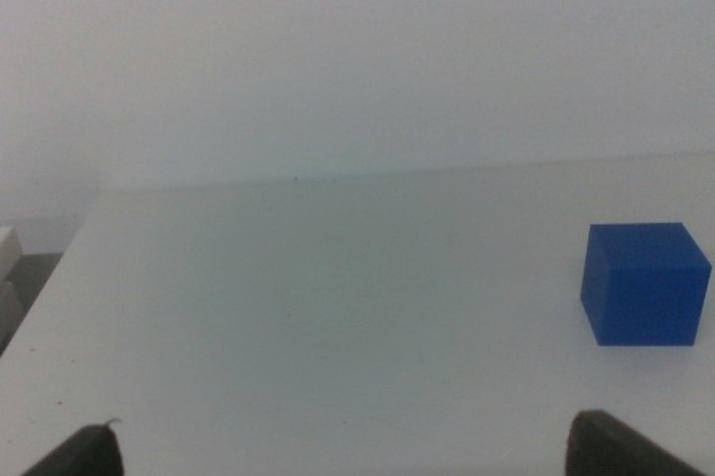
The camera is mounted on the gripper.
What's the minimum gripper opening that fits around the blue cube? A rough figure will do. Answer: around 7 centimetres
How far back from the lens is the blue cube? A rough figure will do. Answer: around 39 centimetres
